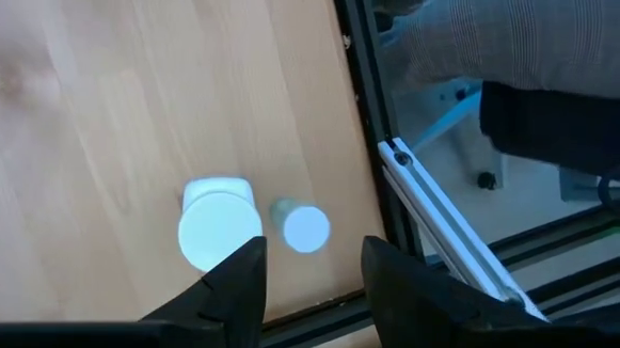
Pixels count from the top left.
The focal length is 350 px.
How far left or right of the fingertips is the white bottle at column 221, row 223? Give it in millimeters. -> left by 38 millimeters
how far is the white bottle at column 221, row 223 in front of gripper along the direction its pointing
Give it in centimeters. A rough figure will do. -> around 5 centimeters
